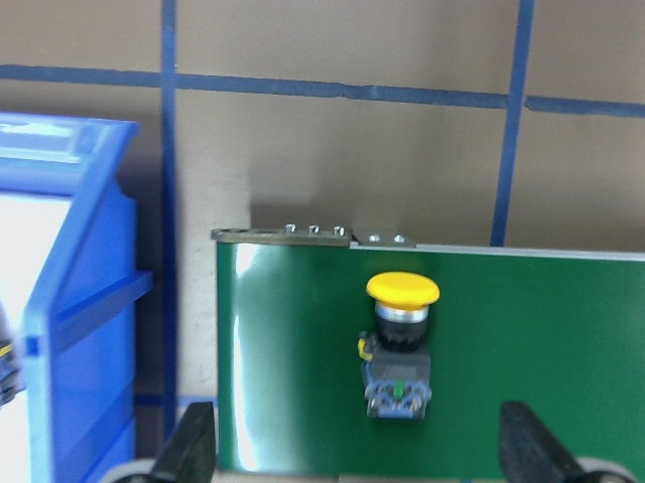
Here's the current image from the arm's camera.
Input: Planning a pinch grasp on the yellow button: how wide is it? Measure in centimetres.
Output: 2.2cm
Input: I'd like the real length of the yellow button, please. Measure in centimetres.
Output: 4.1cm
